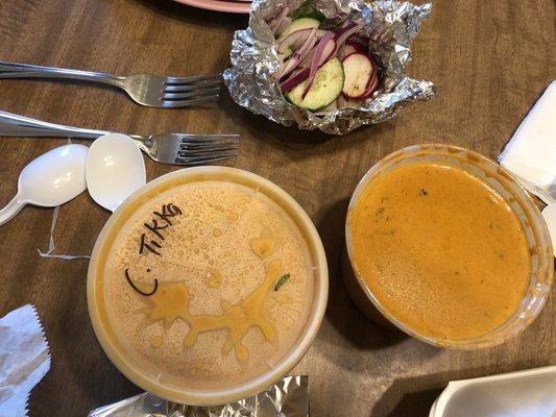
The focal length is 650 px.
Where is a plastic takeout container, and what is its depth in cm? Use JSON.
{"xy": [155, 375], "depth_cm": 31.7}
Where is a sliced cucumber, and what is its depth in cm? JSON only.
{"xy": [320, 88], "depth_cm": 39.6}
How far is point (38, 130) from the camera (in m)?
0.392
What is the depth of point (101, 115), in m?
0.405
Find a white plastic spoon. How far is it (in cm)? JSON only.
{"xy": [114, 170], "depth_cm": 38.7}
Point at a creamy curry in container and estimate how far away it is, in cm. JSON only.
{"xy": [439, 249], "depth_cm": 35.8}
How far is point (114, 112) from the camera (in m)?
0.407
